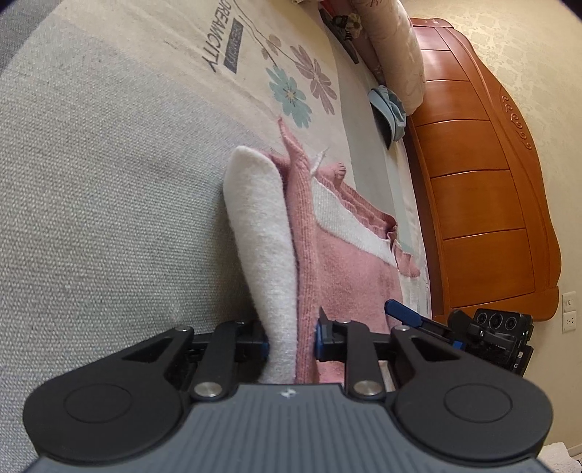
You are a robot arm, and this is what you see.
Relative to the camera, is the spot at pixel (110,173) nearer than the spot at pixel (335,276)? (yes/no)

yes

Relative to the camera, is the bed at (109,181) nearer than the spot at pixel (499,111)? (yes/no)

yes

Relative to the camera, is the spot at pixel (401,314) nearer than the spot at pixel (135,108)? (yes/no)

no

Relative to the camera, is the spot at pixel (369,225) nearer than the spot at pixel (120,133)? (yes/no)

no

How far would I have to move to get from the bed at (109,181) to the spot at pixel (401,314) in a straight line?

30.7 centimetres

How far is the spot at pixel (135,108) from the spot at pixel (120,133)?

1.6 centimetres

